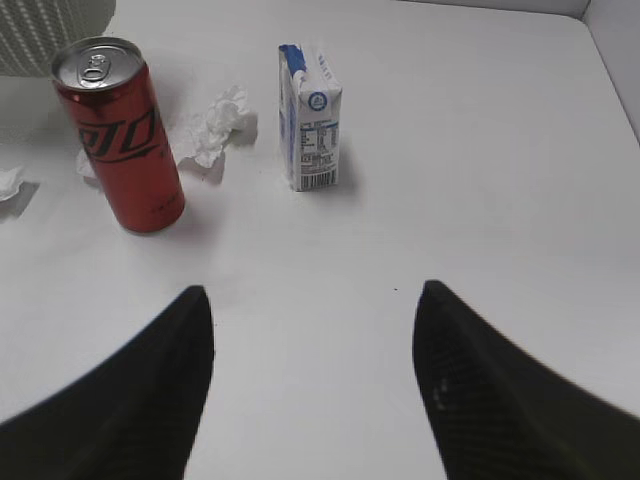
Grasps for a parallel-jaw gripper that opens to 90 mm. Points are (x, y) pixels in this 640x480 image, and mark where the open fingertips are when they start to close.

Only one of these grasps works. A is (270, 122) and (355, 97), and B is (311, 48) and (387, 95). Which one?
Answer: A

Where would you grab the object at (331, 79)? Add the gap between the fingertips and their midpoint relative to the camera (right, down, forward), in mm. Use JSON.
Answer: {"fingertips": [[259, 108], [356, 93]], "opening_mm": 78, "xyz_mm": [-10, -94, 384]}

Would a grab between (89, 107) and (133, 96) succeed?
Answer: No

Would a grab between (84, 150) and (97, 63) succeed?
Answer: Yes

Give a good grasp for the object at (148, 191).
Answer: [[49, 117], [169, 87]]

